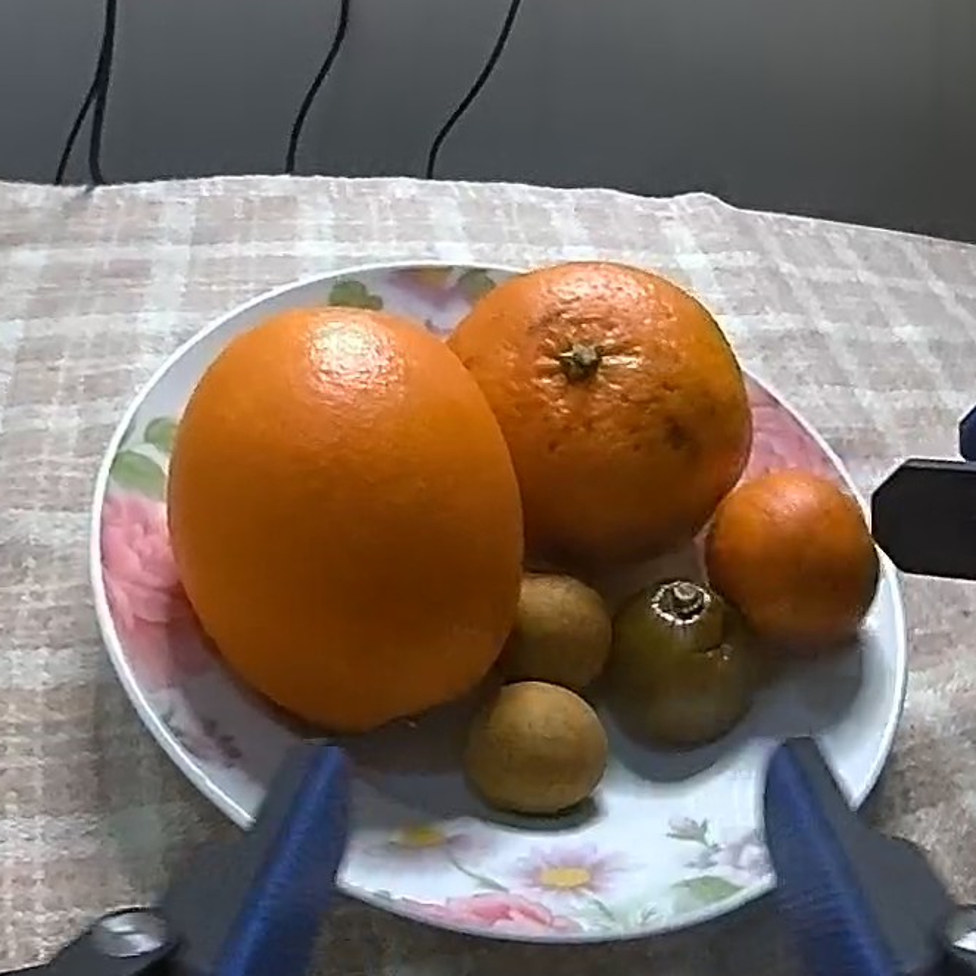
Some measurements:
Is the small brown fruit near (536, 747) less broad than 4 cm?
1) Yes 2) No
1

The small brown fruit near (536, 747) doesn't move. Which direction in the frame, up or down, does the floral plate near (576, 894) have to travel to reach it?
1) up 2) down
1

